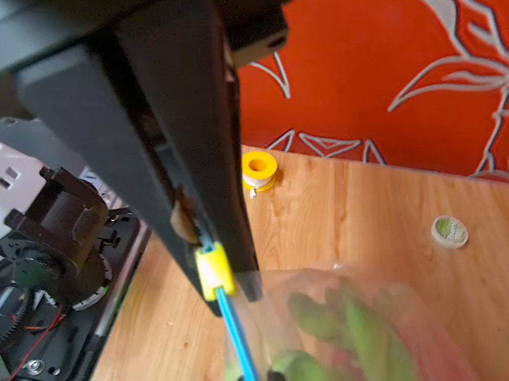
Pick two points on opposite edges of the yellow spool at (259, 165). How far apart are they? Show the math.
Real span ~ 6.0 cm
Edges: (259, 151), (259, 191)
Apparent span = 191 - 151 = 40 px
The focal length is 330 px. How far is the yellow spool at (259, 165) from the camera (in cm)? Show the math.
Distance from the camera = focal length * real span / apparent span = 330 * 6.0 / 40 = 49.5 cm
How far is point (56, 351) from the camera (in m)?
0.347
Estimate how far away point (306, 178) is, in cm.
53.0
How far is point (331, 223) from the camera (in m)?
0.478
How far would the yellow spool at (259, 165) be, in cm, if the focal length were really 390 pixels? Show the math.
Distance from the camera = focal length * real span / apparent span = 390 * 6.0 / 40 = 58.5 cm
